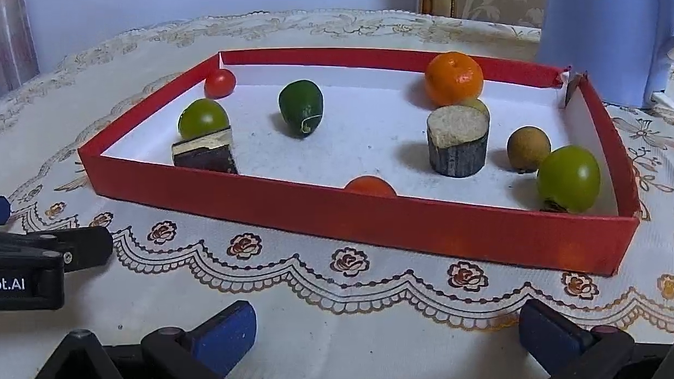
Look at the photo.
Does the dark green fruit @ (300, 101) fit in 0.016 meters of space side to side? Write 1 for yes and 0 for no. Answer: 0
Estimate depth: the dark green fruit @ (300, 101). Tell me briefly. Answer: Maybe 0.257 meters.
